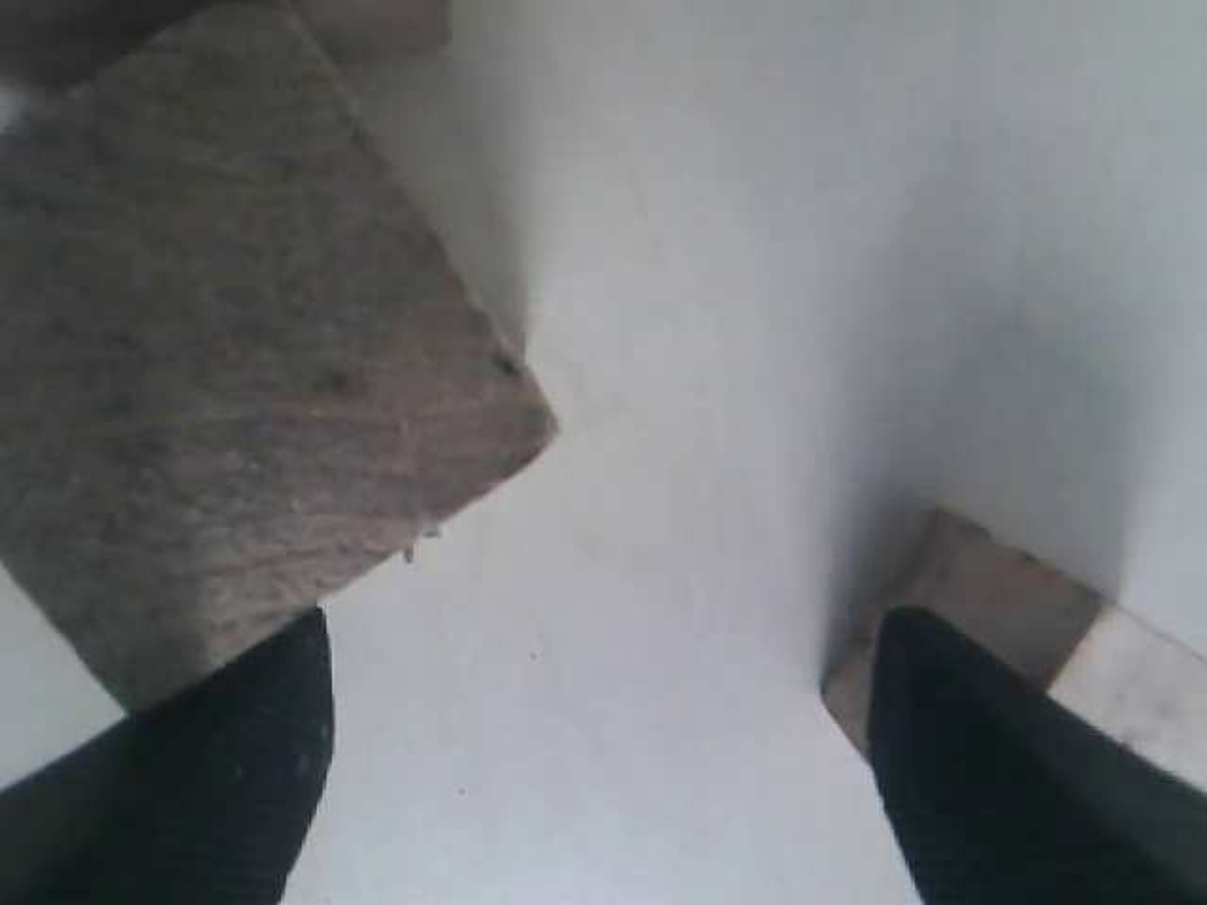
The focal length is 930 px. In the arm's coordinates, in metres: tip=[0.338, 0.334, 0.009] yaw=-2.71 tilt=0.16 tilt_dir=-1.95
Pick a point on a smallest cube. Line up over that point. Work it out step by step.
Smallest cube: pixel (1021, 615)
Where the gripper would land: (575, 580)
Error right in the picture ≈ 0.058 m
Error up in the picture ≈ 0.004 m
Picture right, in the arm's axes = (cos(yaw), sin(yaw)) = (cos(-2.71), sin(-2.71)) = (-0.908, -0.418)
Picture up, in the arm's axes = (-sin(yaw), cos(yaw)) = (0.418, -0.908)
Move = error right × picture right + error up × picture up = 0.058 × (-0.908, -0.418) + 0.004 × (0.418, -0.908) = (-0.051, -0.028) m
Target = tip + move = (0.338, 0.334) + (-0.051, -0.028) = (0.287, 0.306) m
Length of the move = √((-0.051)² + (-0.028)²) = 0.058 m
Lined up to begin with (within 0.02 m)? 0.058 ≥ 0.02, so no
